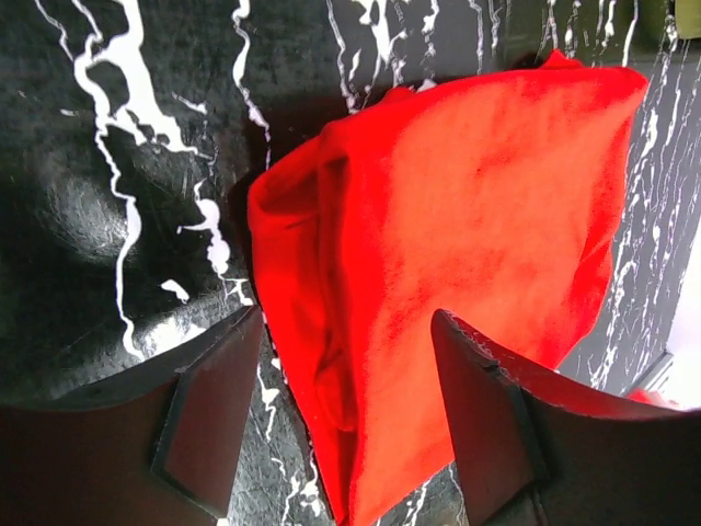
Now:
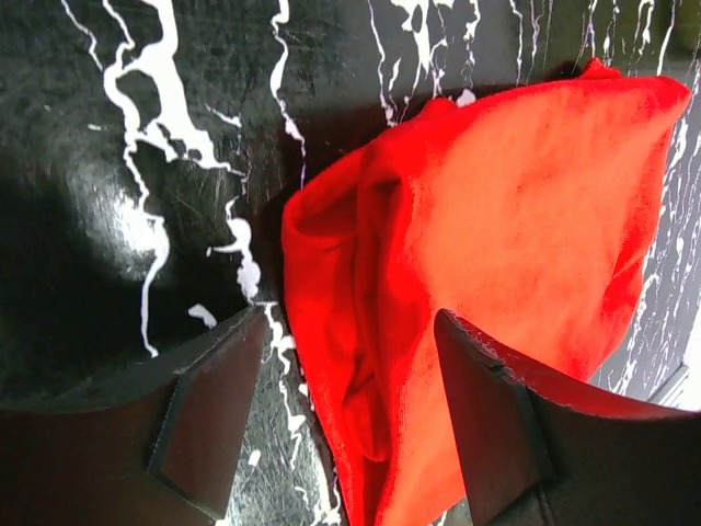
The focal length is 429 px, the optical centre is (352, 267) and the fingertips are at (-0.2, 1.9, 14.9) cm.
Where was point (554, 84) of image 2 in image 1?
[510, 74]
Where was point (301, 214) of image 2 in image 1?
[266, 195]
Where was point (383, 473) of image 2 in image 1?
[354, 443]
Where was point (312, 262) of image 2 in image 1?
[277, 239]
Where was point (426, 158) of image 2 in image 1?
[381, 143]
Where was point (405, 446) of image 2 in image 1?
[371, 414]
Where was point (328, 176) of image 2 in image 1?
[290, 160]
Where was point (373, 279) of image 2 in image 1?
[335, 256]
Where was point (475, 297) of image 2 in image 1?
[437, 275]
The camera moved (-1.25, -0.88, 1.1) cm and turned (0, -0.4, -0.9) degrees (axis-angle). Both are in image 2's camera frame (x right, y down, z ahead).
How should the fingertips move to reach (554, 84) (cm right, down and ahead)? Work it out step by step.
Match in image 1: (510, 74)
Lens distortion: small
With the camera's turn undone = (510, 74) rotated by (0, 0.4, 0.9) degrees = (516, 76)
Shift in x = 516 - 554 = -38 px
Pixels from centre = 516 - 352 = 164 px
Depth = (focal length * move right - pixels from centre * move ahead) / shift = (429 * (-1.25) - 164 * 1.1) / (-38) = (-536.25 - 180.4) / (-38) = -716.65 / (-38) = 18.9 cm
Right of the camera: about 9.0 cm
Down from the camera: about -8.1 cm
From the fingertips = (right, down, depth) - fingertips = (9.0, -8.1, 18.9) - (-0.2, 1.9, 14.9) = (9.2, -10.0, 4.0) cm
If I closed now, would that point be between the fingertips? no
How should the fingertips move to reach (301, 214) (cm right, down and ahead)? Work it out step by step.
Match in image 1: (266, 195)
Lens distortion: small
With the camera's turn undone = (266, 195) rotated by (0, 0.4, 0.9) degrees = (270, 194)
Shift in x = 270 - 301 = -31 px
Pixels from centre = 270 - 352 = -82 px
Depth = (focal length * move right - pixels from centre * move ahead) / shift = (429 * (-1.25) - (-82) * 1.1) / (-31) = (-536.25 - (-90.2)) / (-31) = -446.05 / (-31) = 14.4 cm
Right of the camera = (x - centre x) * depth / focal length = (301 - 352) * 14.4 / 429 = -1.7 cm
Down from the camera = (y - centre y) * depth / focal length = (214 - 267) * 14.4 / 429 = -1.8 cm
From the fingertips = (right, down, depth) - fingertips = (-1.7, -1.8, 14.4) - (-0.2, 1.9, 14.9) = (-1.5, -3.7, -0.5) cm
If I closed now, would that point be between the fingertips? no
